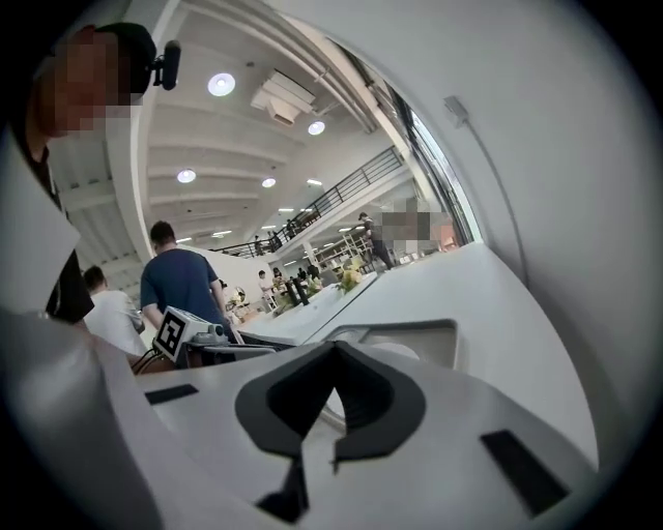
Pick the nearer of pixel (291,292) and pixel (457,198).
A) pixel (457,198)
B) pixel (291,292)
B
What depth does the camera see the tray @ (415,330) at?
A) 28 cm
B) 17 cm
A
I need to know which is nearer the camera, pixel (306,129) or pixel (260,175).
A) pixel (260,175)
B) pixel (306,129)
B
